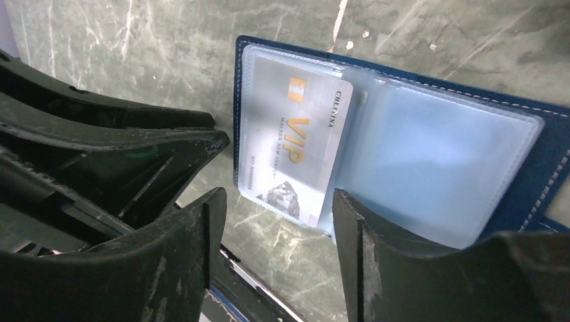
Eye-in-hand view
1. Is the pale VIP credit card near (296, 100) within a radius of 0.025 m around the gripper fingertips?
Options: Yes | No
No
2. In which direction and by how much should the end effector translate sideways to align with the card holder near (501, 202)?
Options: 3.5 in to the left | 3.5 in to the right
3.5 in to the right
